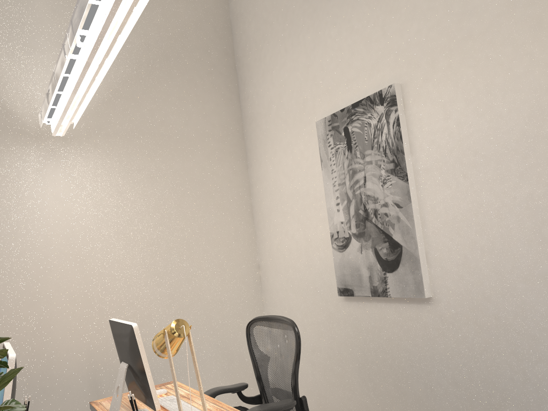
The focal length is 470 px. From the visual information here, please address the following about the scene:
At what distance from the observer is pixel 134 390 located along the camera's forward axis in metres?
2.40

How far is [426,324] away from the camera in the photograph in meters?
2.58

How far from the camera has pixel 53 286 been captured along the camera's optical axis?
3.23 metres

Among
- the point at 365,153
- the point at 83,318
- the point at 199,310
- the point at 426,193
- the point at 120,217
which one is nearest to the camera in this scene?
the point at 426,193

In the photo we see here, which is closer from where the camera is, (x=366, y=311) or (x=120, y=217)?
(x=366, y=311)

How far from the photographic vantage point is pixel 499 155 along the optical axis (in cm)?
218

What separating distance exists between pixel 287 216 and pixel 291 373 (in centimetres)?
136

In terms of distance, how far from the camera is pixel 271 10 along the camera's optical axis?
3711 millimetres

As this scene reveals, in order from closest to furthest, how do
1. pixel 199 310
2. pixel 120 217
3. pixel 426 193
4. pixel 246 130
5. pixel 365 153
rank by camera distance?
pixel 426 193 → pixel 365 153 → pixel 120 217 → pixel 199 310 → pixel 246 130

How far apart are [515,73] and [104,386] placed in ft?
10.3

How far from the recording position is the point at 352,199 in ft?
9.71

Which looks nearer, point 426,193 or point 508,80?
point 508,80

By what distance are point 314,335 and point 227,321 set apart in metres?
0.78

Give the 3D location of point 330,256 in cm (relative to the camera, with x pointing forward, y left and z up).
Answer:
(326, -39, -30)

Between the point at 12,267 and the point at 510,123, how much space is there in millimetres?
3049

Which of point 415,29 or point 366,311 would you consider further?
point 366,311

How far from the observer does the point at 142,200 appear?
3.63m

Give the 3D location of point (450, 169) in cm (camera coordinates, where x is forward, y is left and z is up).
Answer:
(240, -89, 22)

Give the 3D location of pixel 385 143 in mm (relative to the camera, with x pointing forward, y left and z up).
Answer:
(2706, -633, 397)

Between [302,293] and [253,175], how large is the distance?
1.13 meters

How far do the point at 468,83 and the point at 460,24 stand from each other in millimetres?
297

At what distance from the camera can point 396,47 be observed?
8.72 feet

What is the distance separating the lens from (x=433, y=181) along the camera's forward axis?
2.49 metres
